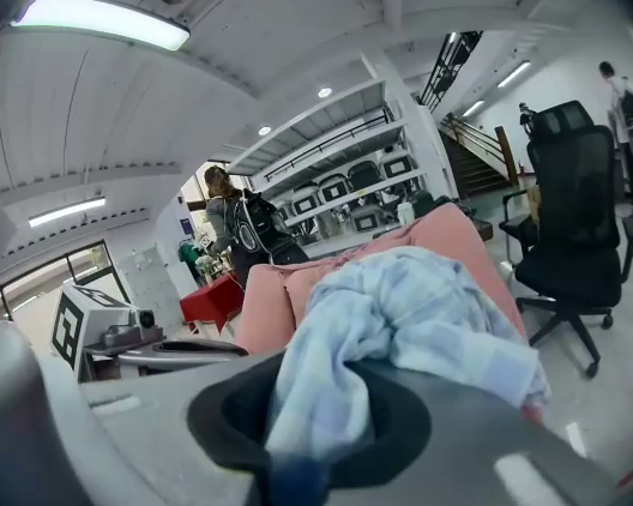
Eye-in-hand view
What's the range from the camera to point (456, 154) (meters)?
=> 3.908
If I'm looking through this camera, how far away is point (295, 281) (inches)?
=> 21.1
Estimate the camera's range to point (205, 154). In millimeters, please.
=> 2639
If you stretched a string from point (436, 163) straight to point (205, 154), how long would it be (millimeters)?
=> 3412
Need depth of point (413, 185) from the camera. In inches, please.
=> 74.1
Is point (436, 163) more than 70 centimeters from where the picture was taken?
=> Yep.
